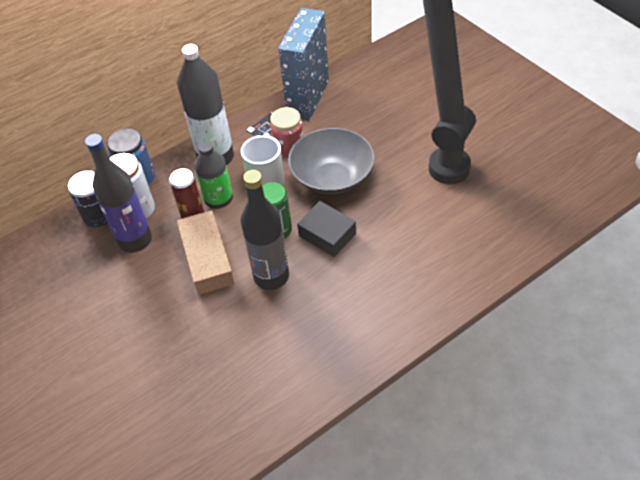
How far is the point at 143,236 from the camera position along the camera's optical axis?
1.561 meters

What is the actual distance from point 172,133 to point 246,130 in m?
0.498

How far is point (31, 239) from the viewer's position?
1619 mm

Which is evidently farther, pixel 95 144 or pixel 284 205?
pixel 284 205

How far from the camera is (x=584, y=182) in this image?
64.06 inches

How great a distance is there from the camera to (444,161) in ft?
5.309

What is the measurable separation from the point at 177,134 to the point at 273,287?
35.73 inches

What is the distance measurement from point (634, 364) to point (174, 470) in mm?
1467

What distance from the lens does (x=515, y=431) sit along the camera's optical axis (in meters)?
2.049

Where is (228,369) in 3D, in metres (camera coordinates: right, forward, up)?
(-0.174, 1.393, -0.246)

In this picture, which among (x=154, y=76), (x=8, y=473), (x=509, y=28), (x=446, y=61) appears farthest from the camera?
(x=509, y=28)

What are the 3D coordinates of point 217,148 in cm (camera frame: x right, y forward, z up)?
(-23.3, 166.9, 20.8)

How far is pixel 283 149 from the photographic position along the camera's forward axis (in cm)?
170.1

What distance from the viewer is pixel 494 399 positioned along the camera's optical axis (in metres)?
2.111

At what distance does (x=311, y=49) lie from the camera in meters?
1.686

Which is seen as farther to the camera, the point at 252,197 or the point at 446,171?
the point at 446,171

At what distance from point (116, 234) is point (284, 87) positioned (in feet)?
1.730

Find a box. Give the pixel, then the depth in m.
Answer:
[205, 253], 1.506 m
